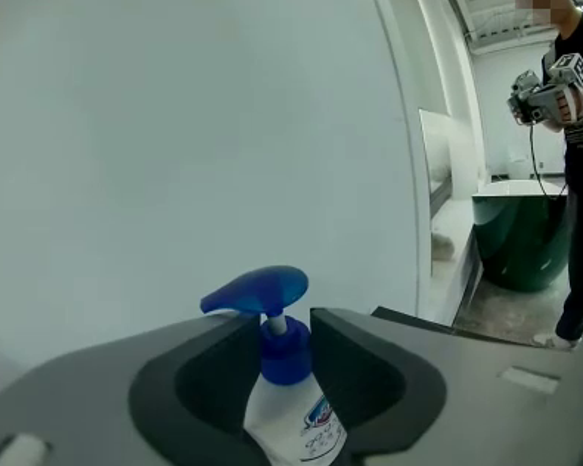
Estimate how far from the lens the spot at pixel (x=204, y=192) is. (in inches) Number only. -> 5.8
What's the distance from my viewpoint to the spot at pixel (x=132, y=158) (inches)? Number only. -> 4.5
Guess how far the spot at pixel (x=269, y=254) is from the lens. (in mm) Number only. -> 190
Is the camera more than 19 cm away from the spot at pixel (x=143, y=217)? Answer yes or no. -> No.
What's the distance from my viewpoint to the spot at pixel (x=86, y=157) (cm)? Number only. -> 9.6
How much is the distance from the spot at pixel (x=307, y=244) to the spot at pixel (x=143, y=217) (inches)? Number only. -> 5.7
